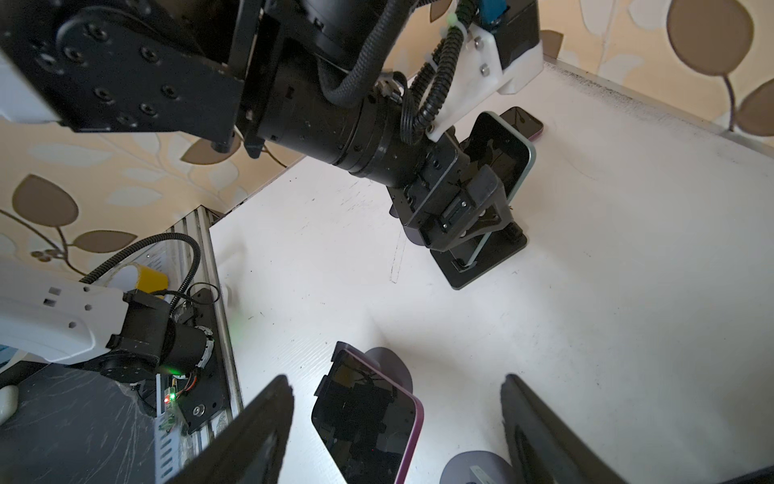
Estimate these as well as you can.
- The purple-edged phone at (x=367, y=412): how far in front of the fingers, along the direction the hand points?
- 8 cm
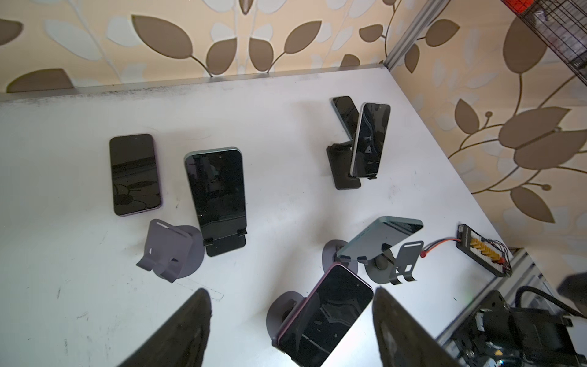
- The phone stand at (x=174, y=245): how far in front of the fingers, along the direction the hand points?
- 15 cm
